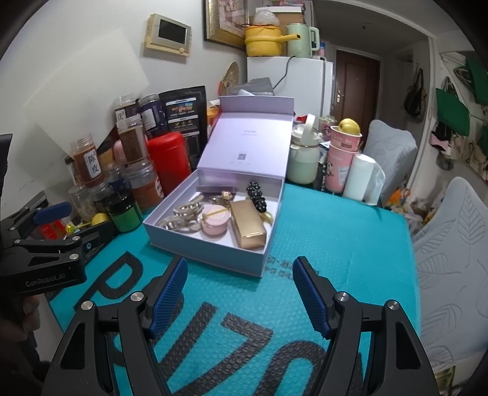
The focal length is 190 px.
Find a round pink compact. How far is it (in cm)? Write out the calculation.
Location: (216, 217)
Edges: (215, 235), (216, 205)
Size in pixels = √((216 - 215)² + (235 - 205)²) = 30 px
Physical size ≈ 5.9 cm
Depth = focal length · physical size / size in pixels = 190 · 5.9 / 30 = 37.4 cm
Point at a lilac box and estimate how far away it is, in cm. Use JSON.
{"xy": [248, 147], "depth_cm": 45.8}
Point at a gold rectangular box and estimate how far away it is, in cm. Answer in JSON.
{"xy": [249, 230], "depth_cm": 31.1}
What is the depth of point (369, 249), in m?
0.303
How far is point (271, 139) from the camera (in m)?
0.456
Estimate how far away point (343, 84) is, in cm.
264.1
